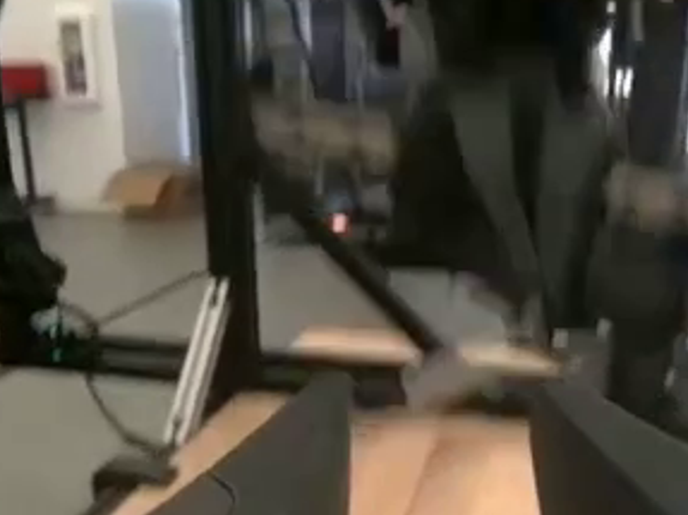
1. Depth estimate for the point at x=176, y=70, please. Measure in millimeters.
I'd estimate 5670 millimeters.
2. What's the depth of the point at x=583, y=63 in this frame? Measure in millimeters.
Depth: 269 millimeters.
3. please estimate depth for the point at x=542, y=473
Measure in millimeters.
It's roughly 97 millimeters from the lens.
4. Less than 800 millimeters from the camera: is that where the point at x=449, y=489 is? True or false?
True
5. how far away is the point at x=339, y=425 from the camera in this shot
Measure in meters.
0.088 meters, roughly.
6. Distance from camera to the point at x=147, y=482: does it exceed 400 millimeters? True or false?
True
